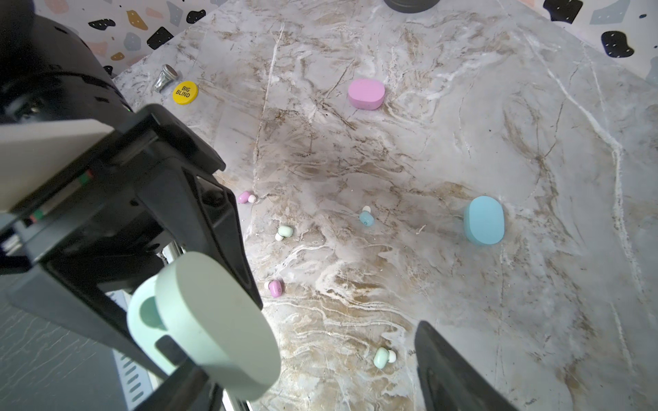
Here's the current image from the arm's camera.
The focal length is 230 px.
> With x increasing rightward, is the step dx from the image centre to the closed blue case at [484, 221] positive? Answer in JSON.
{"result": "yes"}
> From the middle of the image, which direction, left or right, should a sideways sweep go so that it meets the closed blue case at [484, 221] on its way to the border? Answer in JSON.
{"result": "right"}
